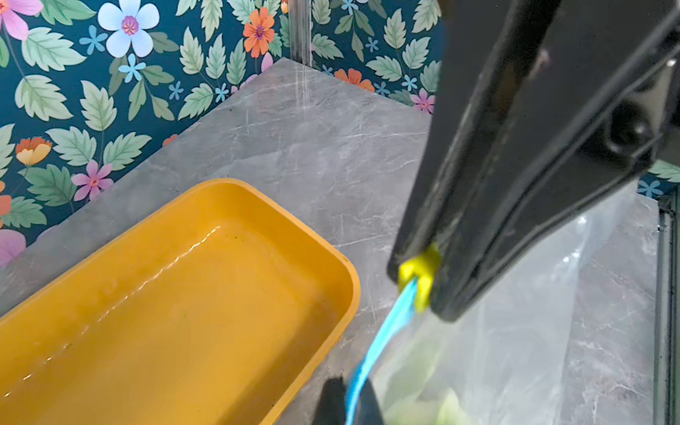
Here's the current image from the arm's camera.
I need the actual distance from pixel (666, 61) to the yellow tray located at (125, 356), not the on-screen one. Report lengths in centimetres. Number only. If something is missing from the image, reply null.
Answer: 50.5
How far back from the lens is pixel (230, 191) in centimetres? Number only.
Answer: 52.5
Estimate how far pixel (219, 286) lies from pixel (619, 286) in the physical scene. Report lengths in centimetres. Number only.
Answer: 50.1
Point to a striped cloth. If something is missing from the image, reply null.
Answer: null
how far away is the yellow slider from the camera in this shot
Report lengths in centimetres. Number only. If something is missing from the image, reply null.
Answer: 10.6
